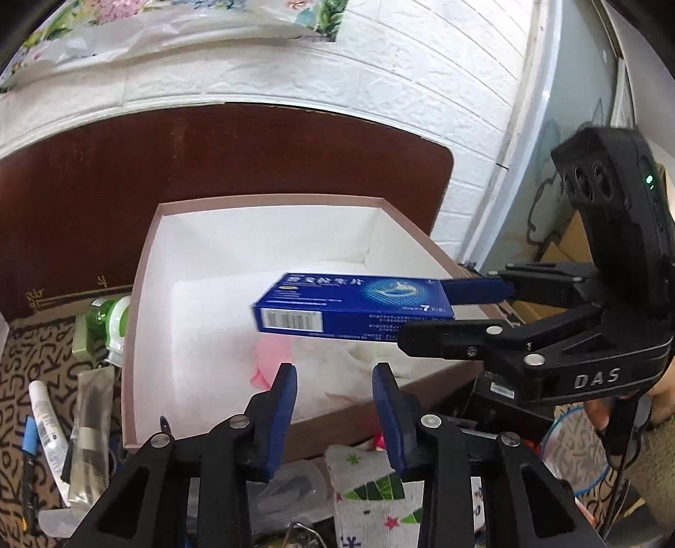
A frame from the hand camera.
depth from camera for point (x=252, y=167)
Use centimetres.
28.5 centimetres
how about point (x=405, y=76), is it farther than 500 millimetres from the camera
No
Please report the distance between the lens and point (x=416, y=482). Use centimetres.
12.0 centimetres
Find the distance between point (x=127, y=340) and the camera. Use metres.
0.123 metres
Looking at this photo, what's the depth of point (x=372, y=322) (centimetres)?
12.8 centimetres
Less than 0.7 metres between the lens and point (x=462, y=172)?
Yes
